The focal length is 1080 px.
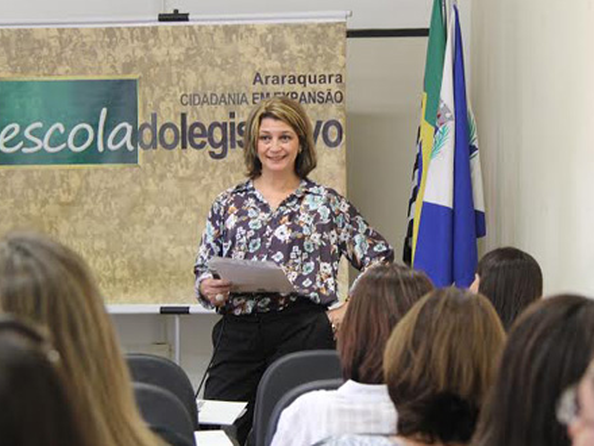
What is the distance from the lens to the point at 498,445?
1.36 meters

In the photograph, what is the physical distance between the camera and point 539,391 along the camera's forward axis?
137cm

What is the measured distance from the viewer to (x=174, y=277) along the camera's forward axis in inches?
218

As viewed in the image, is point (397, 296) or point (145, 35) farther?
point (145, 35)

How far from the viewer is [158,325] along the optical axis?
19.9 feet

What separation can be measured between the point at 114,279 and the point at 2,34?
53.5 inches

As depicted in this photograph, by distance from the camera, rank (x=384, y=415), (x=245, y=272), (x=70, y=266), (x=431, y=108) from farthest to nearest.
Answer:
(x=431, y=108)
(x=245, y=272)
(x=384, y=415)
(x=70, y=266)

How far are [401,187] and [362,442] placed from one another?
13.9 feet

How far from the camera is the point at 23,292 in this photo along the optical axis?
135 centimetres

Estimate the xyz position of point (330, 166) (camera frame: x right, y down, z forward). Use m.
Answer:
(0.17, -0.28, 5.39)

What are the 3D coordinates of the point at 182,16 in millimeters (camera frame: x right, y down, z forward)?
(-576, -1039, 5466)

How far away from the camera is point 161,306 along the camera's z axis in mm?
5532

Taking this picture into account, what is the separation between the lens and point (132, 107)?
217 inches

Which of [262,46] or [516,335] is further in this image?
[262,46]

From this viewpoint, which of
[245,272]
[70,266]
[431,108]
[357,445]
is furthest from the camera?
[431,108]

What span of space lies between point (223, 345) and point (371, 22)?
2.70m

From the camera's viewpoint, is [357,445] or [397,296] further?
[397,296]

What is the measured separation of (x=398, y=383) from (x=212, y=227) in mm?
2209

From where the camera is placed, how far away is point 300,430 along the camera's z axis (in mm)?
2286

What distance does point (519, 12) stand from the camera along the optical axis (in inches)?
189

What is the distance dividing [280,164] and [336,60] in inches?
59.6

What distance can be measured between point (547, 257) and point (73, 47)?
2665mm

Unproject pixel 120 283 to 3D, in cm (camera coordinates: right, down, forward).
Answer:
(-90, 31, 556)
